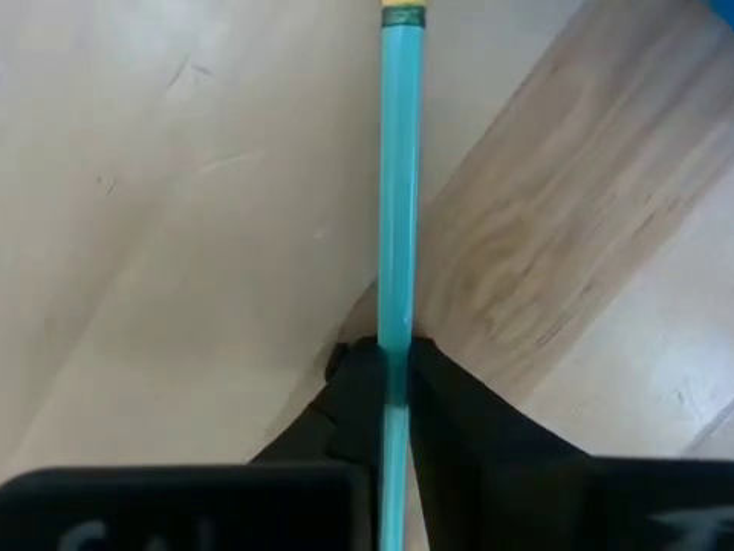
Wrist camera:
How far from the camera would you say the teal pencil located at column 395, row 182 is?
9.2 centimeters
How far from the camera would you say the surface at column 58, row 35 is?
8.4 centimeters
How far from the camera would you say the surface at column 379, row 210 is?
9.9 centimeters
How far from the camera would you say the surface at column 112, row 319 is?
10.2 centimeters
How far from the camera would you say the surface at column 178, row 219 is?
9.6 centimeters
